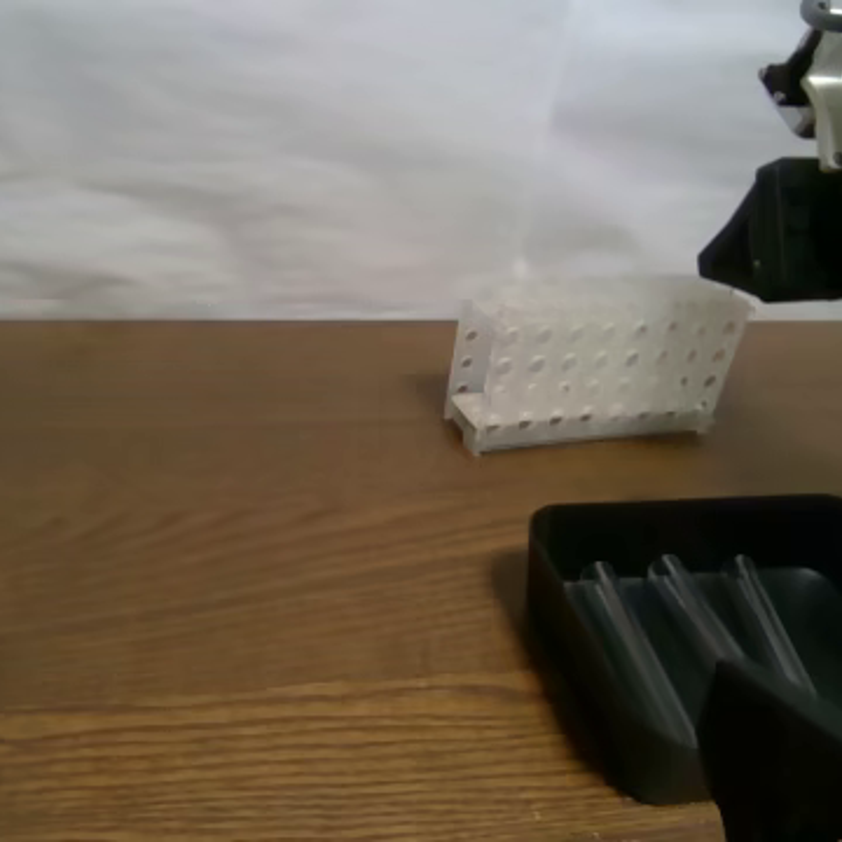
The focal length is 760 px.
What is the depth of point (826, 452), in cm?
50.9
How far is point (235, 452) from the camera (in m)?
0.461
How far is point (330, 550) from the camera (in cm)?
38.8
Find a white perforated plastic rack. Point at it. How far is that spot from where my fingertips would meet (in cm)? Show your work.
Where the fingertips would meet: at (328, 702), depth ≈ 9.7 cm
White perforated plastic rack: at (599, 361), depth ≈ 47.3 cm
Forward = object depth - fingertip depth = 47.3 - 9.7 = 37.6 cm
Right of the fingertips ≈ 17.0 cm
Down from the fingertips ≈ -7.5 cm
Distance = √(forward² + right² + down²) = √(37.6² + 17.0² + (-7.5)²) = 41.9 cm
